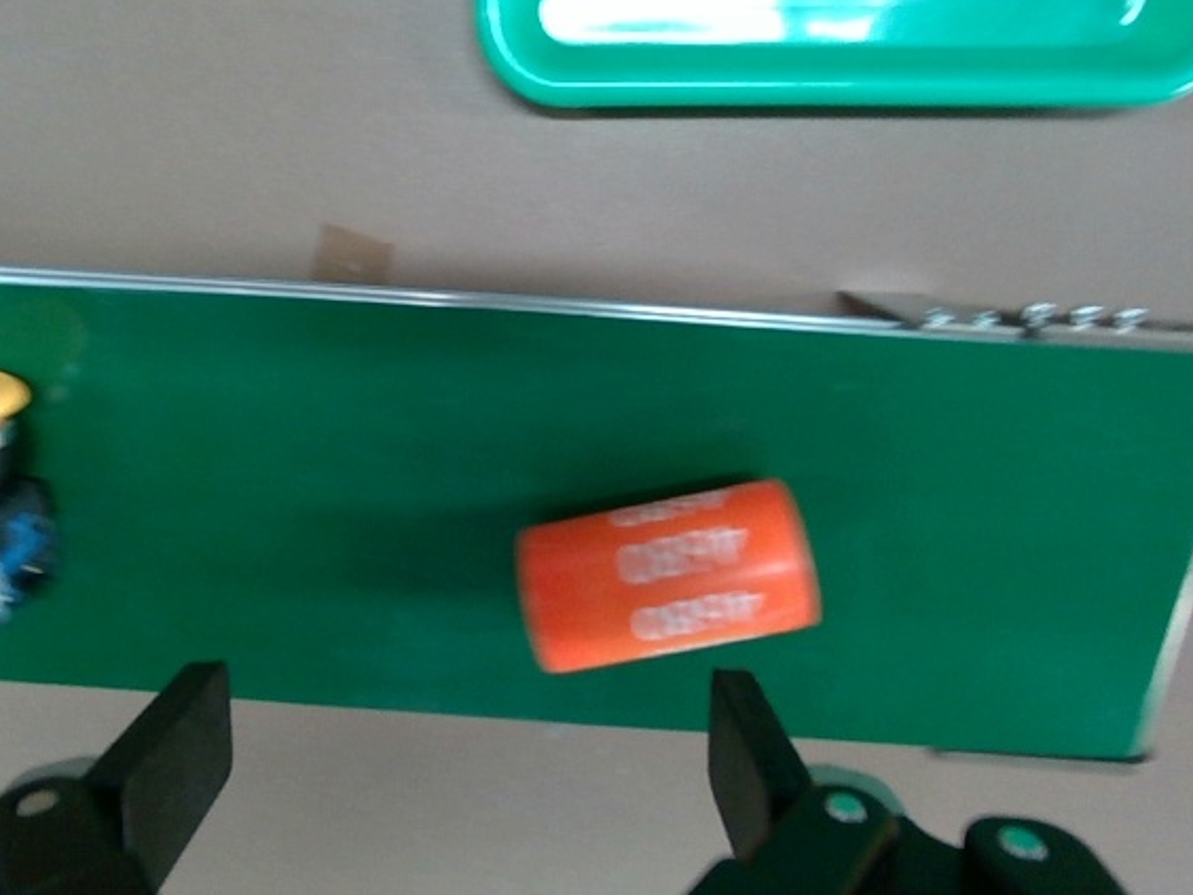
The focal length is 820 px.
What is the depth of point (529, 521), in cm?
27.2
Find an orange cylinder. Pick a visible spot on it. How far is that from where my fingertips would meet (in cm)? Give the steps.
Where the fingertips would meet: at (478, 688), depth ≈ 16.4 cm
Orange cylinder: at (671, 576), depth ≈ 23.8 cm
Forward = object depth - fingertip depth = 23.8 - 16.4 = 7.4 cm
Right of the fingertips ≈ 5.1 cm
Down from the fingertips ≈ -0.6 cm
Straight-line distance = √(forward² + right² + down²) = √(7.4² + 5.1² + (-0.6)²) = 9.0 cm
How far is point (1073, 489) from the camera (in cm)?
26.5
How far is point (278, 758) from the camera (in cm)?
38.6
